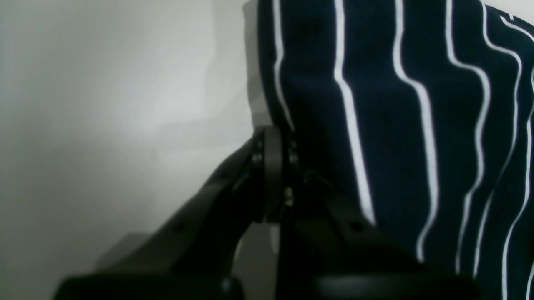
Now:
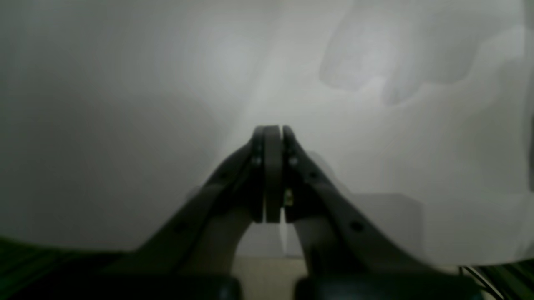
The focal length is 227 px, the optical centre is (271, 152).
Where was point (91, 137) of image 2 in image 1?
out of view
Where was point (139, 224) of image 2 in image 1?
out of view
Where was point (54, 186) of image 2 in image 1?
out of view
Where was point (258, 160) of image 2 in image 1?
on the gripper
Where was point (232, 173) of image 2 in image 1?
on the gripper
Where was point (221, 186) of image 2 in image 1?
on the gripper
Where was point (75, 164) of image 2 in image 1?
out of view
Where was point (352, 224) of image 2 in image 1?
on the gripper
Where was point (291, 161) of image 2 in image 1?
on the gripper
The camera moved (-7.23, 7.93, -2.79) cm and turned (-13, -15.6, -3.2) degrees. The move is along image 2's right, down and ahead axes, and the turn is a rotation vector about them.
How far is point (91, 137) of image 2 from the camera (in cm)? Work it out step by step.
Match in image 1: out of view, so can't triangulate
Estimated depth ≈ 18.5 cm
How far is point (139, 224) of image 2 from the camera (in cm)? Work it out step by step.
Match in image 1: out of view, so can't triangulate
Estimated depth ≈ 18.5 cm
